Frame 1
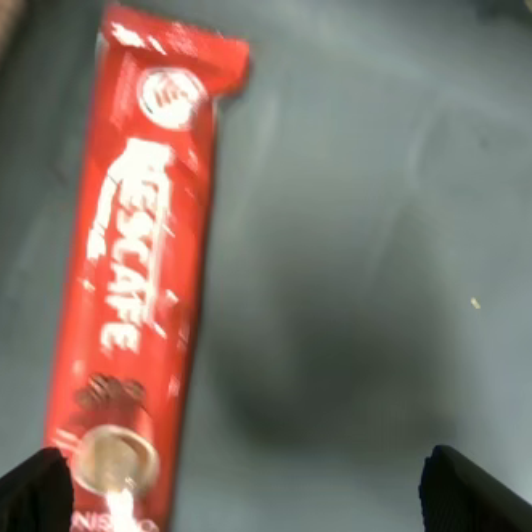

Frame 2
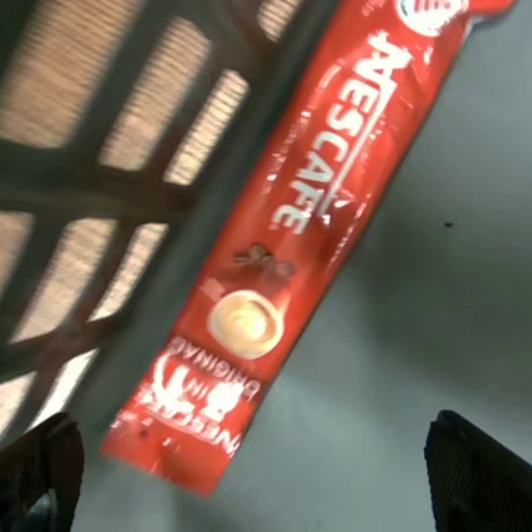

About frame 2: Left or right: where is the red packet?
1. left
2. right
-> 2.
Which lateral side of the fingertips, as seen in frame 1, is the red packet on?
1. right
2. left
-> 2.
